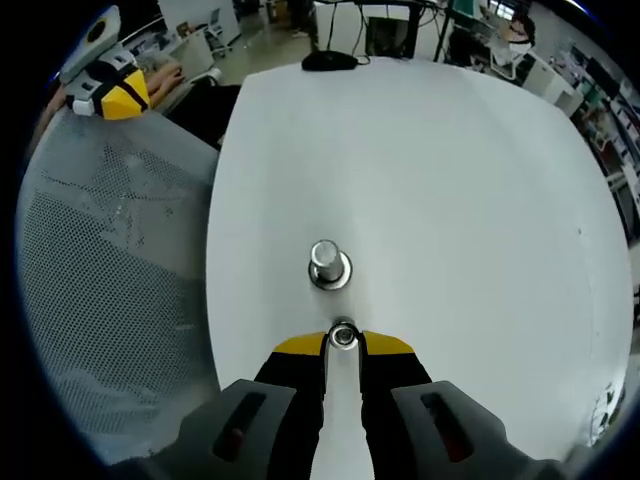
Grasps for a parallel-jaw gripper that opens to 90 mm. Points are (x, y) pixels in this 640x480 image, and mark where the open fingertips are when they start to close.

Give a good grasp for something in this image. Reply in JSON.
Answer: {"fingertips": [[289, 273], [368, 255]]}

